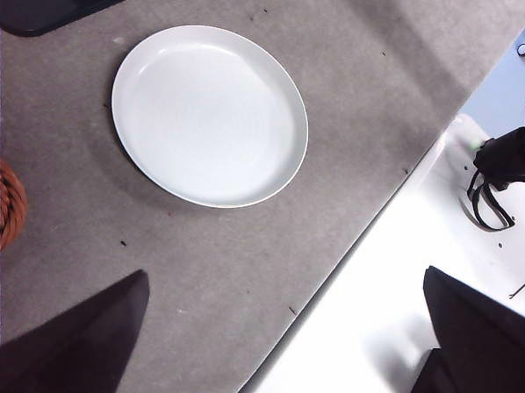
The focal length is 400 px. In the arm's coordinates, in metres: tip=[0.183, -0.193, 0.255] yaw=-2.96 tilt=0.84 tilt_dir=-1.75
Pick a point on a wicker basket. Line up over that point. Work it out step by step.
Wicker basket: at (12, 191)
Where the gripper would land: (183, 330)
Offset right in the picture ~ -0.122 m
Offset up in the picture ~ 0.075 m
Picture right, in the arm's axes = (cos(yaw), sin(yaw)) = (cos(-2.96), sin(-2.96)) = (-0.984, -0.181)
Picture up, in the arm's axes = (-sin(yaw), cos(yaw)) = (0.181, -0.984)
Move = offset right * picture right + offset up * picture up = -0.122 * (-0.984, -0.181) + 0.075 * (0.181, -0.984) = (0.134, -0.052) m
Target = tip + move = (0.183, -0.193) + (0.134, -0.052) = (0.317, -0.245) m
Distance to move = sqrt(0.134**2 + (-0.052)**2) = 0.144 m
Already lined up (within 0.02 m)? 0.144 >= 0.02, so no
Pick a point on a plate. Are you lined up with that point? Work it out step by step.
Plate: at (209, 112)
Where the gripper would land: (183, 330)
Offset right in the picture ~ 0.004 m
Offset up in the picture ~ 0.199 m
Picture right, in the arm's axes = (cos(yaw), sin(yaw)) = (cos(-2.96), sin(-2.96)) = (-0.984, -0.181)
Picture up, in the arm's axes = (-sin(yaw), cos(yaw)) = (0.181, -0.984)
Move = offset right * picture right + offset up * picture up = 0.004 * (-0.984, -0.181) + 0.199 * (0.181, -0.984) = (0.032, -0.197) m
Target = tip + move = (0.183, -0.193) + (0.032, -0.197) = (0.215, -0.390) m
Distance to move = sqrt(0.032**2 + (-0.197)**2) = 0.200 m
Lined up (within 0.02 m)? 0.200 >= 0.02, so no
